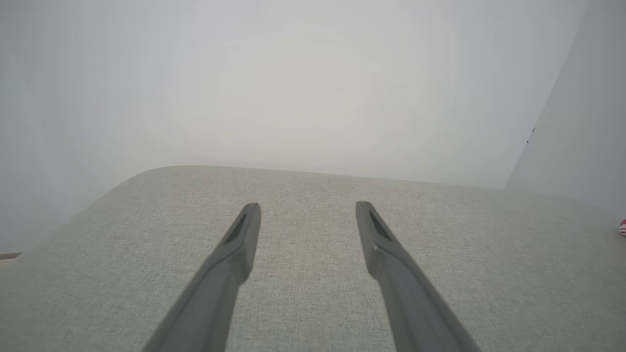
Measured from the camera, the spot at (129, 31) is 52.3 cm away.
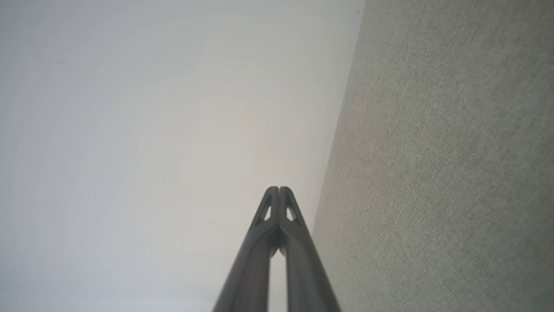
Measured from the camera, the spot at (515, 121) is 10.6 cm away.
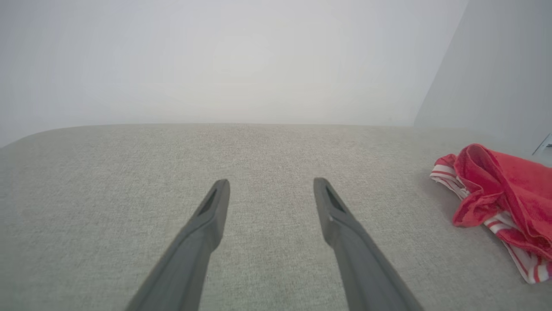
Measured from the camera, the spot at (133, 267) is 16.7 cm away.
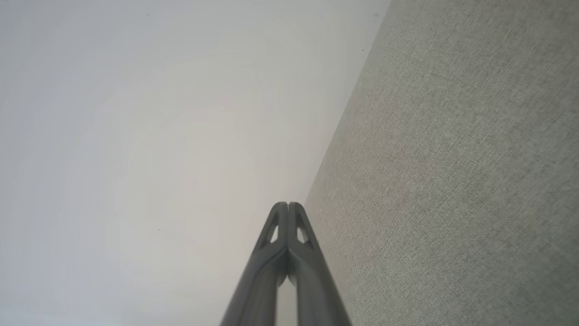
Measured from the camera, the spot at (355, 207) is 28.3 cm away.
